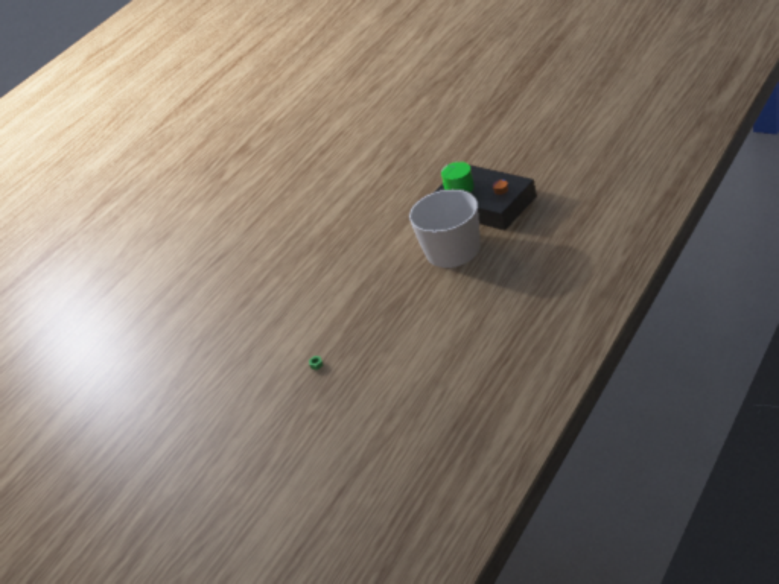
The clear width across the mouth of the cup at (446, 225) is 7 centimetres.
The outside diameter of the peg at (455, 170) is 3 centimetres.
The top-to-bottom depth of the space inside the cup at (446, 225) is 5 centimetres.
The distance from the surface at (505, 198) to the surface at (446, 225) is 7 centimetres.
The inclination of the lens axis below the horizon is 38 deg.
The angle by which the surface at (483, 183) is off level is 0 deg.
